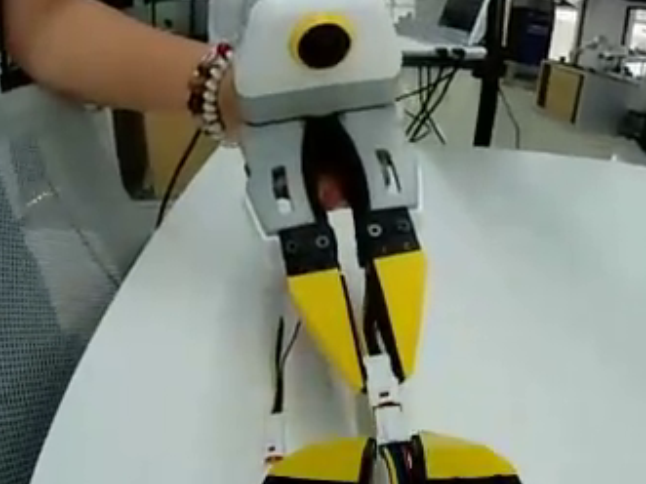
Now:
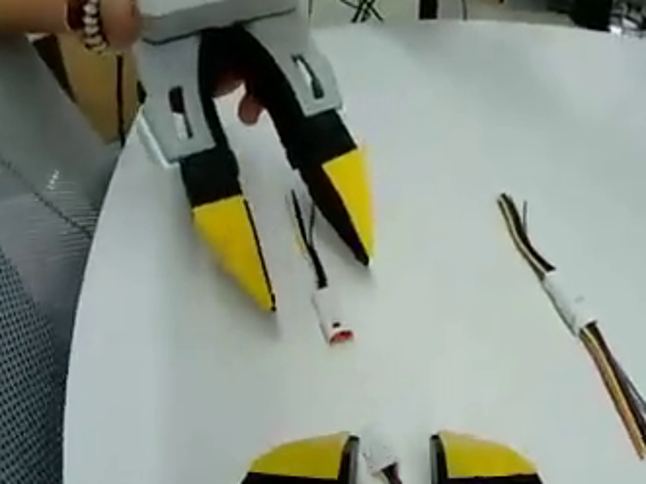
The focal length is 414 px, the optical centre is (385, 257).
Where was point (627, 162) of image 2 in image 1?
[629, 317]
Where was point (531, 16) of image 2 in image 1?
[592, 144]
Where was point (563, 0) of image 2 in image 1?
[632, 125]
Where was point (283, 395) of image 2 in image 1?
[220, 482]
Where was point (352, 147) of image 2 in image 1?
moved
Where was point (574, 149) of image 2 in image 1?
[576, 300]
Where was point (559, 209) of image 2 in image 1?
[535, 364]
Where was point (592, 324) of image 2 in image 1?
out of view
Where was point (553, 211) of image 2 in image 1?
[528, 366]
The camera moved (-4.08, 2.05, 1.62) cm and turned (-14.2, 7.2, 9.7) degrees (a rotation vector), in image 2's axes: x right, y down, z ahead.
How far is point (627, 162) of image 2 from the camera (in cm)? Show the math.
In image 1: (629, 317)
Lens distortion: too large to triangulate
Depth by eye ≈ 28.5 cm
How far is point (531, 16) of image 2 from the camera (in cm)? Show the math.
In image 1: (592, 144)
Lens distortion: too large to triangulate
Depth by eye ≈ 368.5 cm
